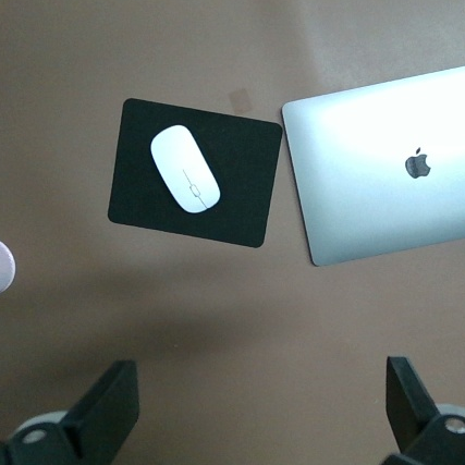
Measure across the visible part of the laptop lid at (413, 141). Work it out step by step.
Actual size ≈ 20.7 cm
Opposite edges: (401, 80), (434, 242)
Apparent size = √((434 − 401)² + (242 − 80)²) = 165 px
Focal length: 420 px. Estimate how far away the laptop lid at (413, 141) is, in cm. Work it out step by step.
Depth = focal length × actual size / apparent size = 420 × 20.7 / 165 = 52.7 cm
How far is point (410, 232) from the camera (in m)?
0.54
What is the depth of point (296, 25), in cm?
52.1
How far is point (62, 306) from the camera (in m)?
0.56
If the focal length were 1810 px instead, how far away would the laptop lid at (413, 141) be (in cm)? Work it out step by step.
Depth = focal length × actual size / apparent size = 1810 × 20.7 / 165 = 227.1 cm
